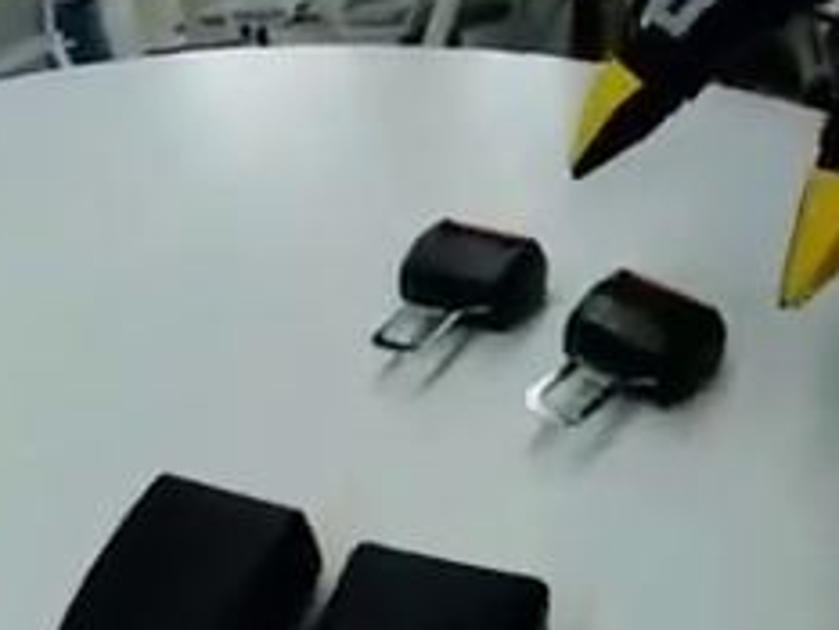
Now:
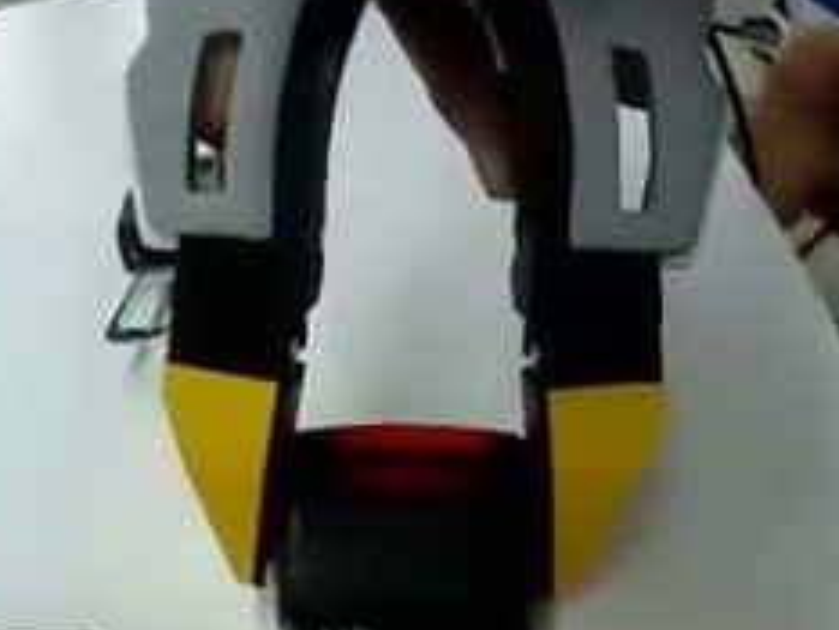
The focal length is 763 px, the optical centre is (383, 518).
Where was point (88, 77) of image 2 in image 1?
[410, 126]
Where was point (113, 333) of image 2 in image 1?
[378, 339]
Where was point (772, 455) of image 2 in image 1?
out of view
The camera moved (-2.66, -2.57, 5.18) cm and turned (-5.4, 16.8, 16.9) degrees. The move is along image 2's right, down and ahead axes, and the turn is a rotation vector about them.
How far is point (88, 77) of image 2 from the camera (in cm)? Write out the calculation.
Same point in image 1: (410, 126)
Lens distortion: too large to triangulate
Depth by eye ≈ 34.2 cm
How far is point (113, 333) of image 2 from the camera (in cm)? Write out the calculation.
Same point in image 1: (378, 339)
Lens distortion: too large to triangulate
Depth by eye ≈ 20.8 cm
